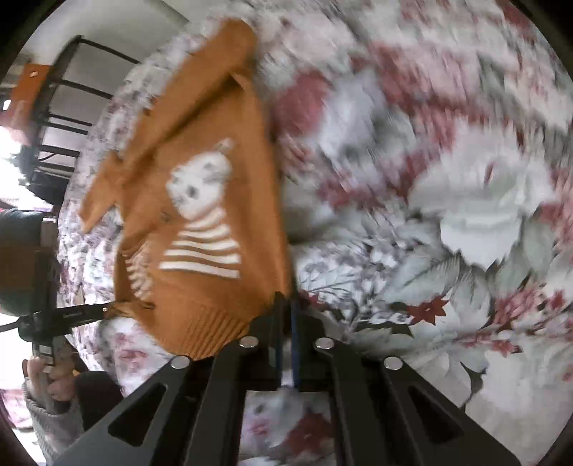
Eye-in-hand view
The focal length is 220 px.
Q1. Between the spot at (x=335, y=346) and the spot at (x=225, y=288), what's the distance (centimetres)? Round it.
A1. approximately 9 centimetres

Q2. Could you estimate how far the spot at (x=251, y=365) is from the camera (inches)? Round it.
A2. approximately 3 inches

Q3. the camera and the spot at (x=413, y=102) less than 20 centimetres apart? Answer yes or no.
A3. yes

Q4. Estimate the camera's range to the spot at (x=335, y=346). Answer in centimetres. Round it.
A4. approximately 7 centimetres

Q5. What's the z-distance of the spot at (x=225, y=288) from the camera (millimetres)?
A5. approximately 147 millimetres

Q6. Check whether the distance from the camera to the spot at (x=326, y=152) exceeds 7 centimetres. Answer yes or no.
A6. yes

